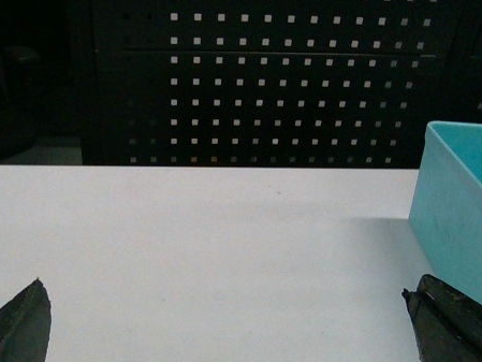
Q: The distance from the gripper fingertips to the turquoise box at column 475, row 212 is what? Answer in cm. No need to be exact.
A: approx. 29 centimeters
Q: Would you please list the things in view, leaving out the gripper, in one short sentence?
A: There is a turquoise container, a white tabletop and a dark panel with rows of small square holes.
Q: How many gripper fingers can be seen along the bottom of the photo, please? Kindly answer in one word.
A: Two
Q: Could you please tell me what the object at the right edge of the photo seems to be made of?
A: Probably plastic
